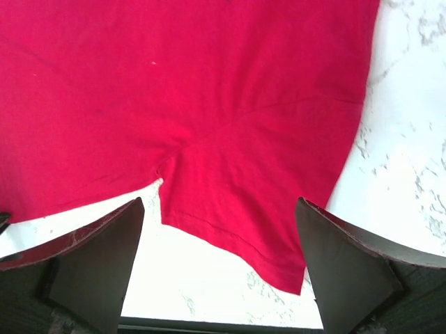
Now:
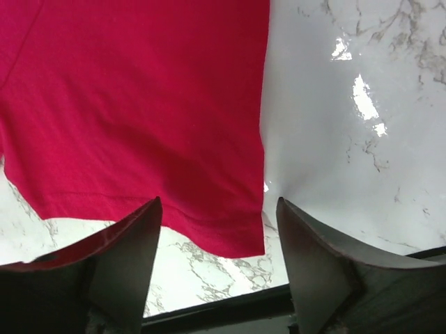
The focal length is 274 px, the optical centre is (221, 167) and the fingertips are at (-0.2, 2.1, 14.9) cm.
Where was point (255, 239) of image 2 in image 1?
[296, 284]
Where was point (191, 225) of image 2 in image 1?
[260, 260]
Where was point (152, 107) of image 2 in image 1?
[263, 186]
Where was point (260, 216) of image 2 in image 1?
[304, 271]
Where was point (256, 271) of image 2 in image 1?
[287, 310]
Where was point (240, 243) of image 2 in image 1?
[287, 283]
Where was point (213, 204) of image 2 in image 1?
[278, 252]
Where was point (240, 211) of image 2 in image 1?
[293, 262]
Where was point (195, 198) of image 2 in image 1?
[268, 245]
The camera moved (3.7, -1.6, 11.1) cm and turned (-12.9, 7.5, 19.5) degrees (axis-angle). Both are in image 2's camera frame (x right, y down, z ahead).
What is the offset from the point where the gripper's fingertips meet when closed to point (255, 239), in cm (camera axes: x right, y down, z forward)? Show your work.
Match in image 1: (296, 284)
Lens distortion: small
With the camera's turn undone = (296, 284) rotated by (12.9, -7.5, -19.5) degrees = (278, 192)
Parallax in y = 192 − 239 = -47 px
Pixels from centre = 192 − 167 = 25 px
Depth = (focal length × move down − pixels from centre × move ahead) ÷ parallax = (274 × (-1.6) − 25 × 11.1) ÷ (-47) = (-438.4 − 277.5) ÷ (-47) = -715.9 ÷ (-47) = 15.2 cm
Right of the camera = (x − centre x) × depth ÷ focal length = (255 − 221) × 15.2 ÷ 274 = 1.9 cm
Down from the camera = (y − centre y) × depth ÷ focal length = (239 − 167) × 15.2 ÷ 274 = 4.0 cm
From the fingertips = (right, down, depth) − fingertips = (1.9, 4.0, 15.2) − (-0.2, 2.1, 14.9) = (2.1, 1.9, 0.3) cm
Is that point where the fingertips would close? maybe
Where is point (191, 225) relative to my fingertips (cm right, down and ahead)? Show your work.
Match in image 1: (260, 260)
Lens distortion: small
With the camera's turn undone = (260, 260) rotated by (12.9, -7.5, -19.5) degrees = (240, 184)
Parallax in x = 240 − 191 = 49 px
Pixels from centre = 240 − 221 = 19 px
Depth = (focal length × move right − pixels from centre × move ahead) ÷ parallax = (274 × 3.7 − 19 × 11.1) ÷ 49 = (1013.8 − 210.9) ÷ 49 = 802.9 ÷ 49 = 16.4 cm
Right of the camera = (x − centre x) × depth ÷ focal length = (191 − 221) × 16.4 ÷ 274 = -1.8 cm
Down from the camera = (y − centre y) × depth ÷ focal length = (225 − 167) × 16.4 ÷ 274 = 3.5 cm
From the fingertips = (right, down, depth) − fingertips = (-1.8, 3.5, 16.4) − (-0.2, 2.1, 14.9) = (-1.6, 1.4, 1.5) cm
Is that point where the fingertips would close? no
